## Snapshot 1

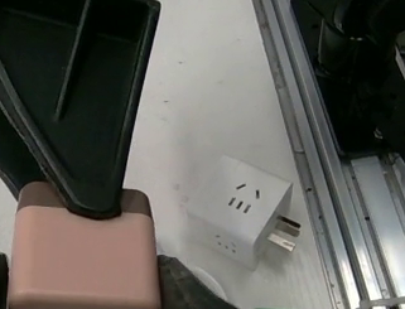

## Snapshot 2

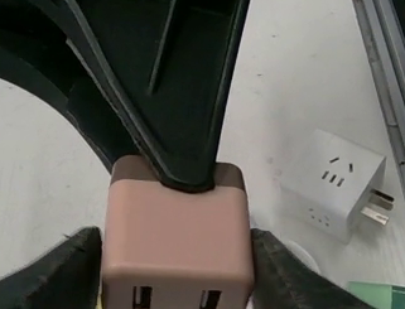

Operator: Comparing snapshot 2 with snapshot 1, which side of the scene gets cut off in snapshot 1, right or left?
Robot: left
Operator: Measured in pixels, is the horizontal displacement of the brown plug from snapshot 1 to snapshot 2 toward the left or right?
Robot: right
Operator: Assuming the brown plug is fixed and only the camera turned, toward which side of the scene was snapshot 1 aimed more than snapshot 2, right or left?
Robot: right
